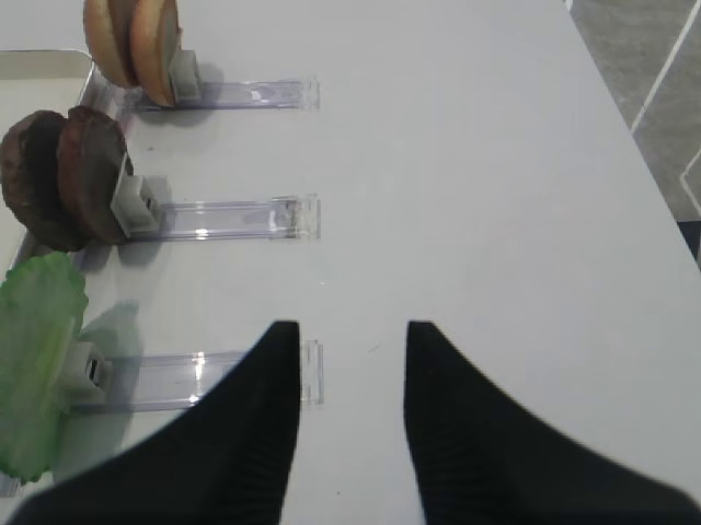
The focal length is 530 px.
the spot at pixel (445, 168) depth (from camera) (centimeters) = 44.7
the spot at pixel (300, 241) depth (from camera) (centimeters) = 39.8
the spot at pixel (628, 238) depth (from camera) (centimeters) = 40.5
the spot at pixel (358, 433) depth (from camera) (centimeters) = 31.5
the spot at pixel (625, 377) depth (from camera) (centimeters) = 34.0
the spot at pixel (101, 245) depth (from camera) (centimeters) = 39.2
